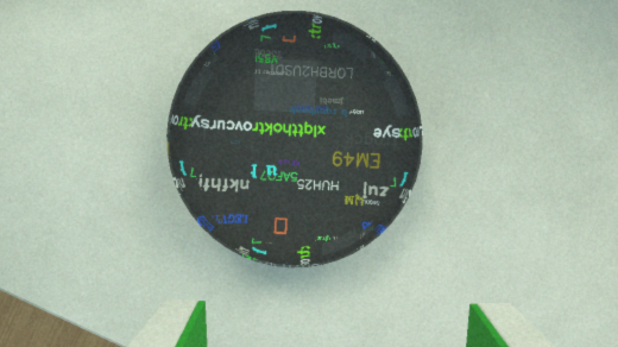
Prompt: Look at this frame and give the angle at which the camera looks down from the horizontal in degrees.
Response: 89°

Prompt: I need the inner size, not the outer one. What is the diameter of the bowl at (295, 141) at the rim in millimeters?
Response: 102 mm

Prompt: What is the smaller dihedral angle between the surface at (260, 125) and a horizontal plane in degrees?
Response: 0°

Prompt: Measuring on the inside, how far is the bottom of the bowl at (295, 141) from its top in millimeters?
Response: 21 mm

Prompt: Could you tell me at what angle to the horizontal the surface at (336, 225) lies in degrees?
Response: 35°

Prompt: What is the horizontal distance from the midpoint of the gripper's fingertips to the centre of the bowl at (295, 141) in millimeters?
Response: 44 mm

